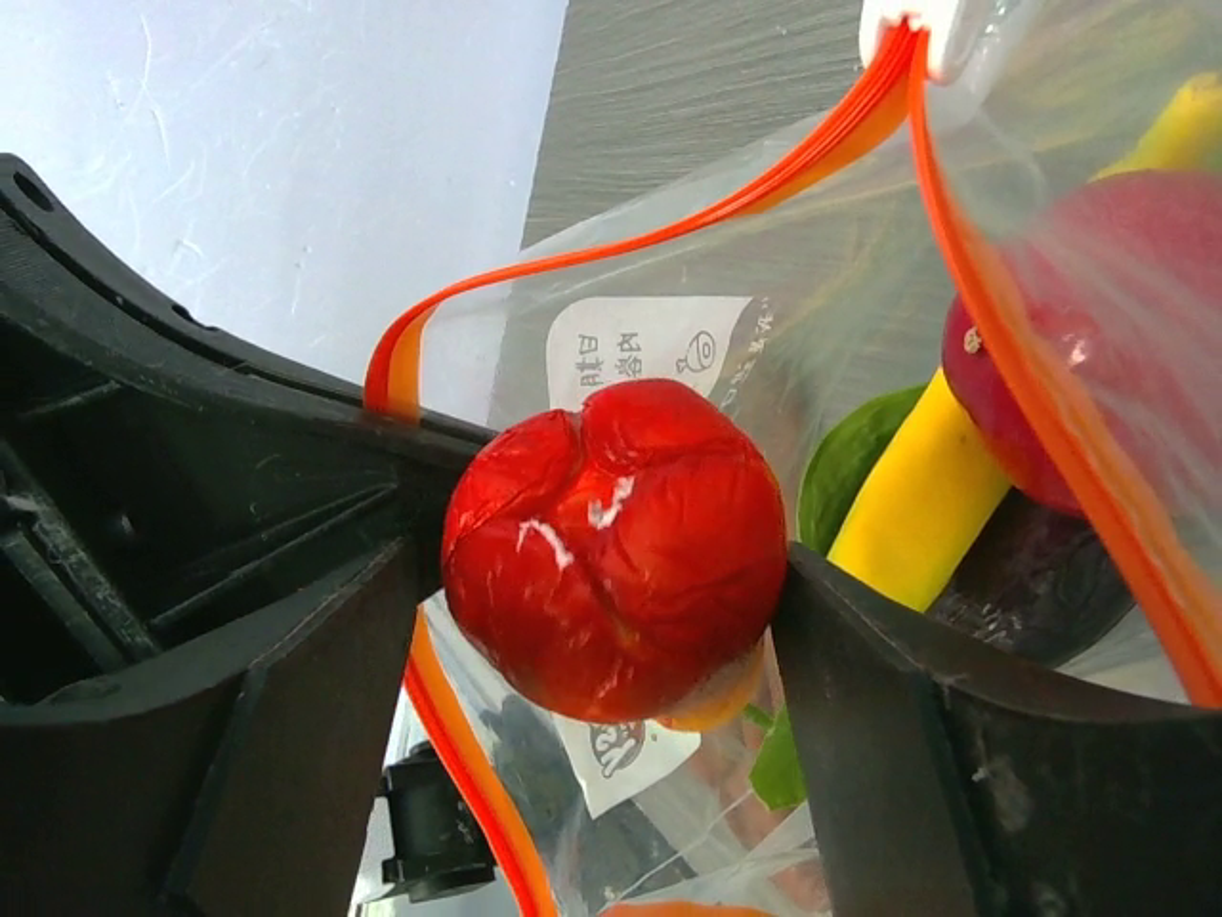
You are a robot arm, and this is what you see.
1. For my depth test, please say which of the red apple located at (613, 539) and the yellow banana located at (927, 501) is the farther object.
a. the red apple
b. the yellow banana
b
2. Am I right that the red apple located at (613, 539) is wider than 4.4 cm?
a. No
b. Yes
b
